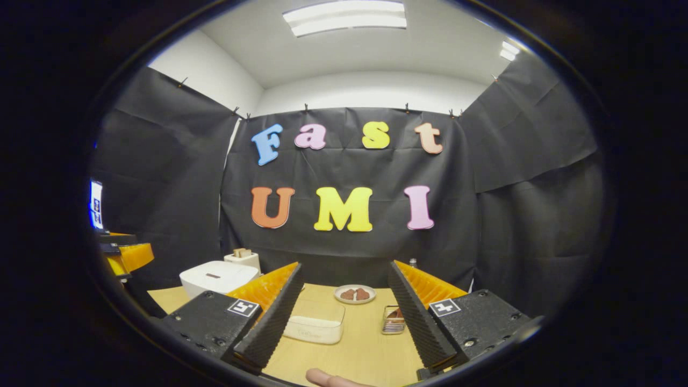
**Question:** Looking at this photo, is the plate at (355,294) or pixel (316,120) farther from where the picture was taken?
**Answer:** pixel (316,120)

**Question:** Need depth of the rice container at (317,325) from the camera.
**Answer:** 434 millimetres

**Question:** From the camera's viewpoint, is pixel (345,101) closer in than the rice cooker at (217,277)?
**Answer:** no

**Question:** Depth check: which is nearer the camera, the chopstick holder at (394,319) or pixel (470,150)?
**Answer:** the chopstick holder at (394,319)

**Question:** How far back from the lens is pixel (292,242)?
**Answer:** 1021 millimetres

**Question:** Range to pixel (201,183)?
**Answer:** 922 millimetres

